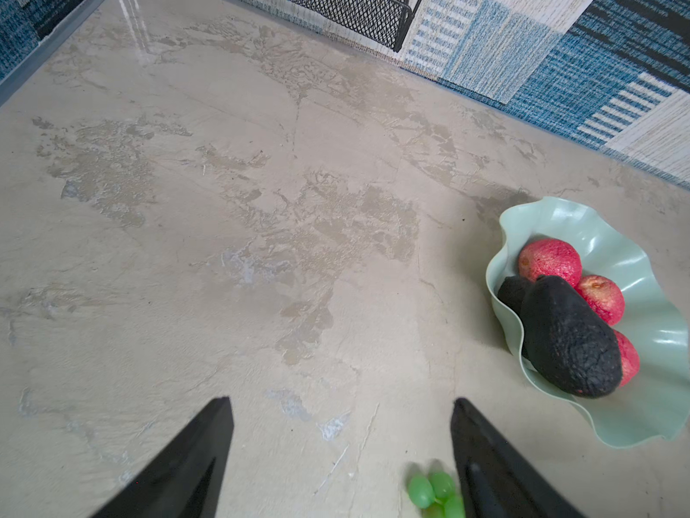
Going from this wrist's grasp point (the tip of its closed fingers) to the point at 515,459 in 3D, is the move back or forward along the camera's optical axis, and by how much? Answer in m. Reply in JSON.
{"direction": "back", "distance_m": 0.026}

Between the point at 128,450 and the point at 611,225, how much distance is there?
63.7cm

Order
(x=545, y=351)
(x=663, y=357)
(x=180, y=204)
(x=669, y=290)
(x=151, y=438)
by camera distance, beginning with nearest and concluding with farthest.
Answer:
(x=151, y=438) < (x=545, y=351) < (x=180, y=204) < (x=663, y=357) < (x=669, y=290)

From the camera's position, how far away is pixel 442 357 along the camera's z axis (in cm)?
29.3

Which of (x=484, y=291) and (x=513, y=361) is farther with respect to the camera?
(x=484, y=291)

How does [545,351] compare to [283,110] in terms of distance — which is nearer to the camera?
[545,351]

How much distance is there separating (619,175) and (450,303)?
17.53 inches

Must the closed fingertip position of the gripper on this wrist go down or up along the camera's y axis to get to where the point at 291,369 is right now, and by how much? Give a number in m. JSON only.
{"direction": "down", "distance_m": 0.040}

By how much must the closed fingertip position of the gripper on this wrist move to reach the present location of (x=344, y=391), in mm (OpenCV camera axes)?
(2, 60, 161)

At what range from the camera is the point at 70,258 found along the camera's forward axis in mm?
234

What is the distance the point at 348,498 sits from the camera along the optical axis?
0.229 m

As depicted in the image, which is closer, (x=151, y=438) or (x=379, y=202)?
(x=151, y=438)

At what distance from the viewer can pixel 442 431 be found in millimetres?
267

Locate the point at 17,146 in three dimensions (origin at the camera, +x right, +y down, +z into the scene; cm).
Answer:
(-29.6, -9.5, 25.4)

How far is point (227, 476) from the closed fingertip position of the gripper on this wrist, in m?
0.175

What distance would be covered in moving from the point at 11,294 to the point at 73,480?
0.135 metres

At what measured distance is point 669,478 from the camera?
31.4cm

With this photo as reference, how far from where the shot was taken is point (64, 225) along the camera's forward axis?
0.792 ft

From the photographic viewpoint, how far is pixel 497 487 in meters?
0.072

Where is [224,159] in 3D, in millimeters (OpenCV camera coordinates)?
(-130, -100, 307)

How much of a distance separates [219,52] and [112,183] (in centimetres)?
21.2

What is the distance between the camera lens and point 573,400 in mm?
245

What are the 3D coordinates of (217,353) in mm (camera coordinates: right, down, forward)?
(-106, 72, 239)

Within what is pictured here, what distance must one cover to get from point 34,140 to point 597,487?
613mm

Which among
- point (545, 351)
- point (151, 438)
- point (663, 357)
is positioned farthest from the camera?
point (663, 357)

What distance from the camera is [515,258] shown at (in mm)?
346

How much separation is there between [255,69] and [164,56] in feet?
0.344
